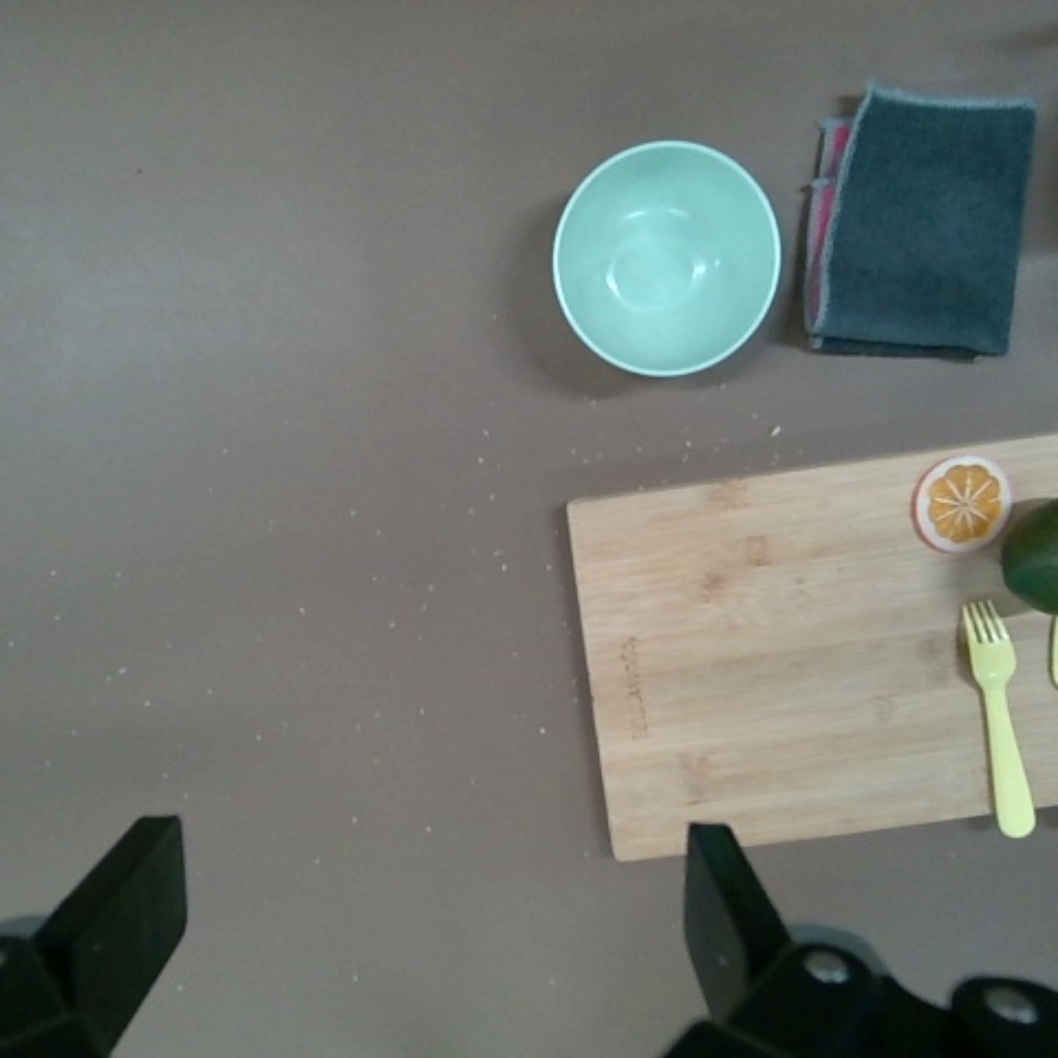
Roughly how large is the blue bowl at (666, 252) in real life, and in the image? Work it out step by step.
Physical span ≈ 12.0 cm
Edge pixels: (666, 142), (666, 375)
Span in the image = 375 - 142 = 233 px
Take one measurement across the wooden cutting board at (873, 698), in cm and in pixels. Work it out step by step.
Physical span ≈ 23.4 cm
Edge pixels: (842, 466), (890, 825)
Span in the image = √((890 - 842)² + (825 - 466)²) = 362 px
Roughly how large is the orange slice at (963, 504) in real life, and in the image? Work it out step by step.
Physical span ≈ 5.8 cm
Edge pixels: (963, 455), (963, 552)
Span in the image = 552 - 455 = 97 px
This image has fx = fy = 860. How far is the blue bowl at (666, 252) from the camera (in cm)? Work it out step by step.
Depth = focal length × physical span / span in the image = 860 × 12.0 / 233 = 44.3 cm
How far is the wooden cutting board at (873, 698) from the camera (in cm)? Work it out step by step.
Depth = focal length × physical span / span in the image = 860 × 23.4 / 362 = 55.6 cm
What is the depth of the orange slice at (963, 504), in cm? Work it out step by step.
Depth = focal length × physical span / span in the image = 860 × 5.8 / 97 = 51.4 cm
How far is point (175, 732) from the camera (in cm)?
56.0
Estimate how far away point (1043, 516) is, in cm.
47.3
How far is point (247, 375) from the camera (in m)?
0.517
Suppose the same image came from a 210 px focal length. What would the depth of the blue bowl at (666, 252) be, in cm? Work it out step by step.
Depth = focal length × physical span / span in the image = 210 × 12.0 / 233 = 10.8 cm
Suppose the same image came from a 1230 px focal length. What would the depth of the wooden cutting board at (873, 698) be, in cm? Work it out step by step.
Depth = focal length × physical span / span in the image = 1230 × 23.4 / 362 = 79.5 cm
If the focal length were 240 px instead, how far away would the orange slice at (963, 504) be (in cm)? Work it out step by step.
Depth = focal length × physical span / span in the image = 240 × 5.8 / 97 = 14.4 cm
